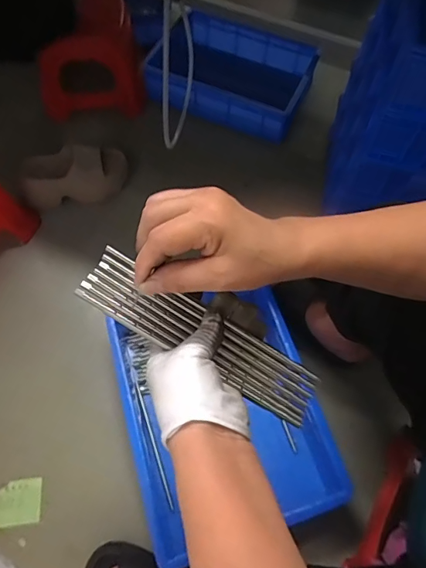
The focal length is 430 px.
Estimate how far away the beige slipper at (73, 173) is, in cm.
96.5
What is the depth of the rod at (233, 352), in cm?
36.1
